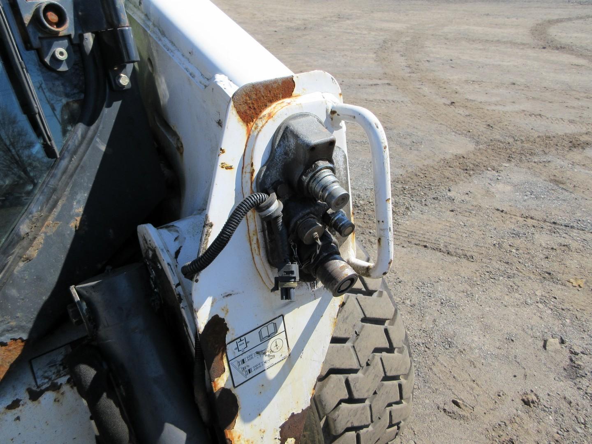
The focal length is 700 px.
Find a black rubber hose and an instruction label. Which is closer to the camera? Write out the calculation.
Black rubber hose: pixel (224, 234), depth ≈ 92.5 cm
Instruction label: pixel (257, 350), depth ≈ 104.5 cm
Comparison: 92.5 < 104.5
Closer to the camera: black rubber hose
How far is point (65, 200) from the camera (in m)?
1.07
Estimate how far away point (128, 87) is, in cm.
110.3
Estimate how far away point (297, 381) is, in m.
1.10
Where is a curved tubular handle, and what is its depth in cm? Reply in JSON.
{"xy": [379, 188], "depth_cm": 100.2}
